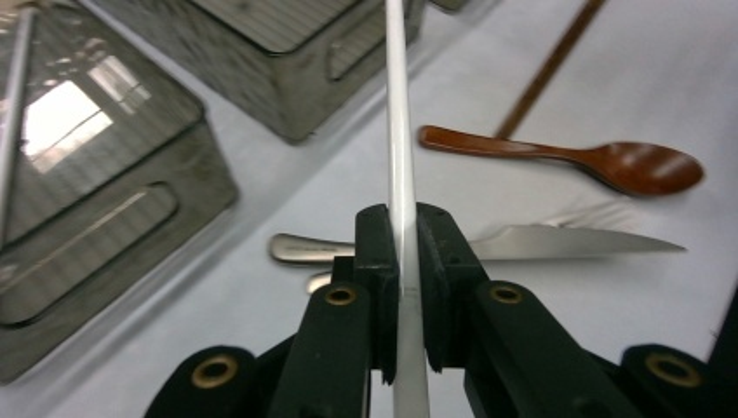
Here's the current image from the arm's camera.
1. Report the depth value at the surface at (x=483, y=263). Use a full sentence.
The picture puts the surface at (x=483, y=263) at a depth of 0.223 metres.
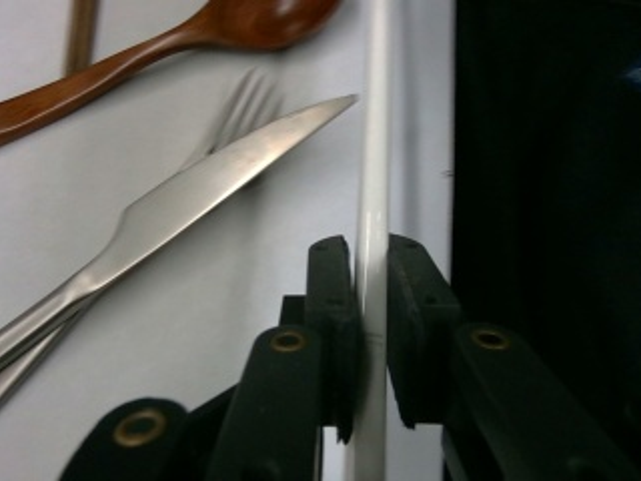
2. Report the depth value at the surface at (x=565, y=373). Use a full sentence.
The picture puts the surface at (x=565, y=373) at a depth of 0.185 metres.
